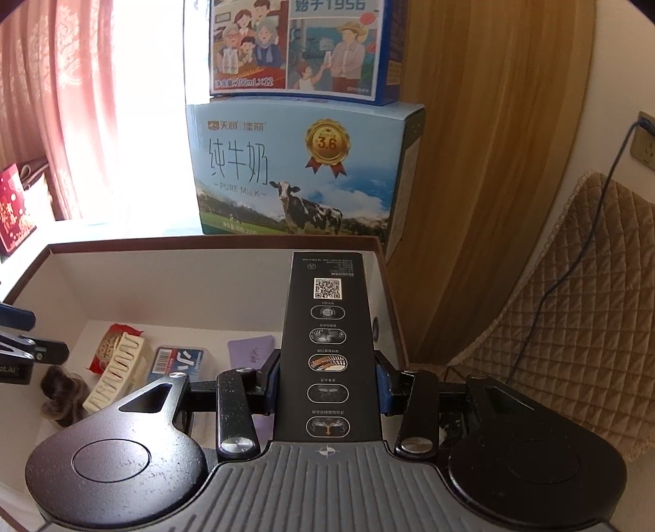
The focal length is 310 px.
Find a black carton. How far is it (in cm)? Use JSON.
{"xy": [328, 327], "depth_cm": 13.2}
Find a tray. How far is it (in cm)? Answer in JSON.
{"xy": [205, 246], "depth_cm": 23.3}
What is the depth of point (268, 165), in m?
0.317
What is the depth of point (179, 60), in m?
1.030
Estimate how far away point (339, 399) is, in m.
0.104
